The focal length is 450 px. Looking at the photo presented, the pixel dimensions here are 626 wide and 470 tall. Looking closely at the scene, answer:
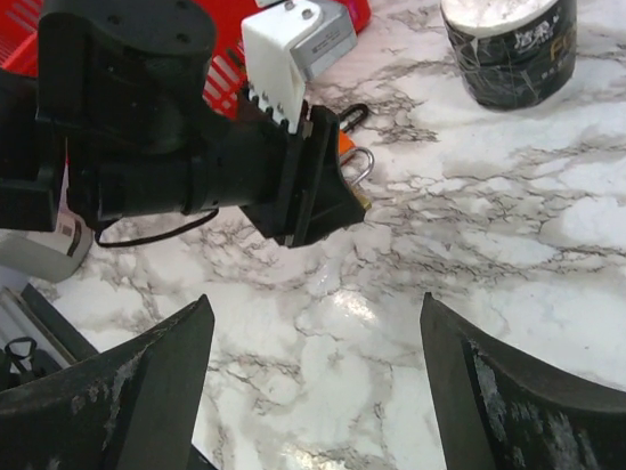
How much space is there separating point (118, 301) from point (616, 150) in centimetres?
57.2

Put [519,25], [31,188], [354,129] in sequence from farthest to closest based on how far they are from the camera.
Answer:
[354,129]
[519,25]
[31,188]

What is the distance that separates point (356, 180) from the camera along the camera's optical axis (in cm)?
47.4

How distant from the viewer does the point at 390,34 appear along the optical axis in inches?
21.61

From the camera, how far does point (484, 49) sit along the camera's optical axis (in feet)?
1.193

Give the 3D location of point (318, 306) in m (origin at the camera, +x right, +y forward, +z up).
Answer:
(0.006, 0.430, -0.069)

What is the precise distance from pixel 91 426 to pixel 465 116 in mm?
438

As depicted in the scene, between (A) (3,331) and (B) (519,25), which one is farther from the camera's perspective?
(A) (3,331)

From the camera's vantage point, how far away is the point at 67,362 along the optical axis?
0.583m

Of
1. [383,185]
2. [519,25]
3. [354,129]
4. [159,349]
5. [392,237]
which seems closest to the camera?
[159,349]

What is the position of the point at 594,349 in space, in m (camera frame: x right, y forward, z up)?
(0.198, 0.300, -0.080)

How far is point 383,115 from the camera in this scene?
496 millimetres

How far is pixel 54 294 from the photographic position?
66.7 cm

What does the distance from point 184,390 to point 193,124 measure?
151 millimetres

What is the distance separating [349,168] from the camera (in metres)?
0.488

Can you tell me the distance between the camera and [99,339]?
1.876ft

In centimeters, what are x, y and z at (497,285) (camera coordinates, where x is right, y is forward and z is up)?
(14.9, 35.4, -4.1)

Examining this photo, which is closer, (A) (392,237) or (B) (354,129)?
(A) (392,237)

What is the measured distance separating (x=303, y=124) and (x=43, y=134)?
0.135m

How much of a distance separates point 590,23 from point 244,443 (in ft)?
1.675

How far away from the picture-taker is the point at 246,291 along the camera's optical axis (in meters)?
0.484

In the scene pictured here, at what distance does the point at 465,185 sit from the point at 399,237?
0.077 meters

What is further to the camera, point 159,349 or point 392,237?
point 392,237
